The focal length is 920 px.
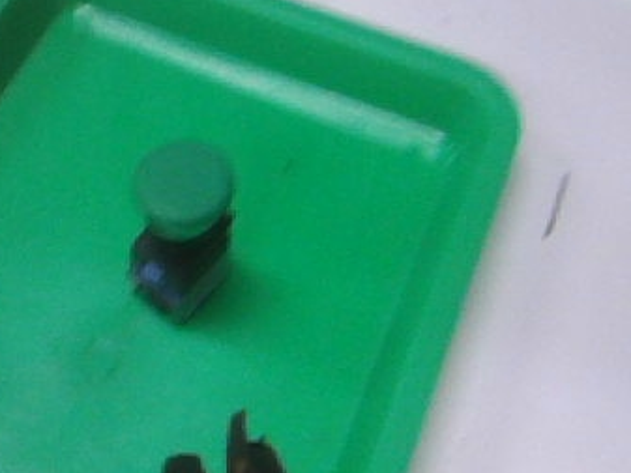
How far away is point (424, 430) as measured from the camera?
1.249ft

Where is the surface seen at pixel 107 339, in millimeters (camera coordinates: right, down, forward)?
(-87, 43, 381)

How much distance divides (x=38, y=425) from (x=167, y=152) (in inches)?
4.77

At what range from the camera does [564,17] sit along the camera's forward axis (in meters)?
0.521

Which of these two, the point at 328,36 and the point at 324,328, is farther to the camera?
the point at 328,36

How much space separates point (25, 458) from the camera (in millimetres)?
348

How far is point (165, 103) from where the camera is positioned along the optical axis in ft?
1.486

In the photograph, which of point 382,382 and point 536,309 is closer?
point 382,382

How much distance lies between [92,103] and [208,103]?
5.7 cm

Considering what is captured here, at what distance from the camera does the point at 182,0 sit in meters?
0.460

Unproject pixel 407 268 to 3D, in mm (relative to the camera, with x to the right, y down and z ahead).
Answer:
(41, 14, 421)

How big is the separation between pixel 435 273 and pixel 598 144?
13.6 cm

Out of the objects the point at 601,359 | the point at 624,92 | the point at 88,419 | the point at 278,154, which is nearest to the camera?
the point at 88,419

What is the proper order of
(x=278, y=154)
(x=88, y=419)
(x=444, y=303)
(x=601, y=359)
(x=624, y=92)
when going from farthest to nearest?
(x=624, y=92), (x=278, y=154), (x=601, y=359), (x=444, y=303), (x=88, y=419)

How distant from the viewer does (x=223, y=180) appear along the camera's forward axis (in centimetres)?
33.9

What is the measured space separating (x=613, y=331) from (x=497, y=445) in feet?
0.262

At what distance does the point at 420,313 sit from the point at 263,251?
0.078m

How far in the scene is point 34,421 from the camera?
0.356 metres

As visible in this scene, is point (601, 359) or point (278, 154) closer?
point (601, 359)

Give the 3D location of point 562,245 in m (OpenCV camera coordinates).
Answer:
(0.112, 0.005, 0.442)

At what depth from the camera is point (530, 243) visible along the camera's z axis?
43.9 cm

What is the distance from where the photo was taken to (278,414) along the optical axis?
0.374 meters

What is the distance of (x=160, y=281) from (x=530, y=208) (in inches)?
7.25
